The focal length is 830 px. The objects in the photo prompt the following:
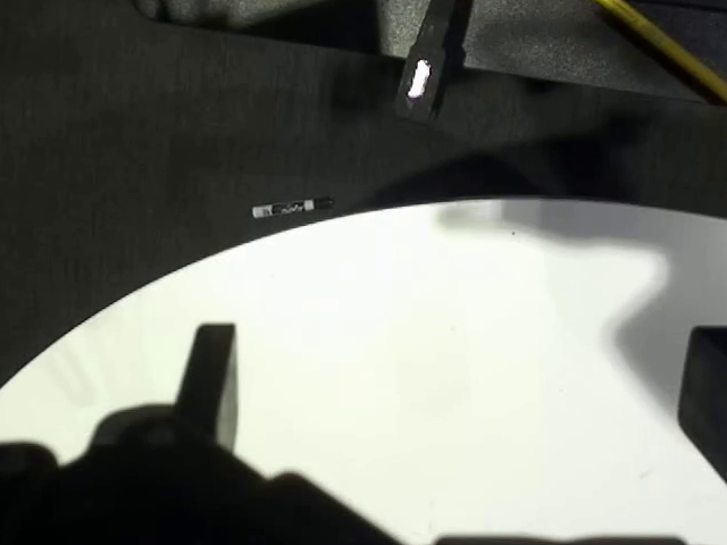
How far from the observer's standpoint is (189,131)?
3.697 feet

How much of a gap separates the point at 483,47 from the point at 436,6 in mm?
43

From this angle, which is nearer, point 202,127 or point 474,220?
point 474,220

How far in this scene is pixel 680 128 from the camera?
3.390 ft

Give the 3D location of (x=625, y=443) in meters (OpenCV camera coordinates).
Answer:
(0.147, 0.096, 0.487)

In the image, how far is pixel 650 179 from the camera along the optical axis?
1050 millimetres

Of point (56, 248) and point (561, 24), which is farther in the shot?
point (56, 248)

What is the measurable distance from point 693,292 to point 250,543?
423mm

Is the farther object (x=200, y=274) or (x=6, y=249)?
(x=6, y=249)

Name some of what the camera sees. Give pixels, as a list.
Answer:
- marker (291, 208)

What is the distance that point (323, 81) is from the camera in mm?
1085

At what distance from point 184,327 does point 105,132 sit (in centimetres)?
72.0

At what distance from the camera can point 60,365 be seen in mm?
534

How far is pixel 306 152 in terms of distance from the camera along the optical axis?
3.630 ft

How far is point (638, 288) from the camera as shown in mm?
470

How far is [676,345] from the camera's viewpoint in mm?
473

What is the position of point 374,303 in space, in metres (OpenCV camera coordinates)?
(0.006, 0.018, 0.494)

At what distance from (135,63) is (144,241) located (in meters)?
0.250
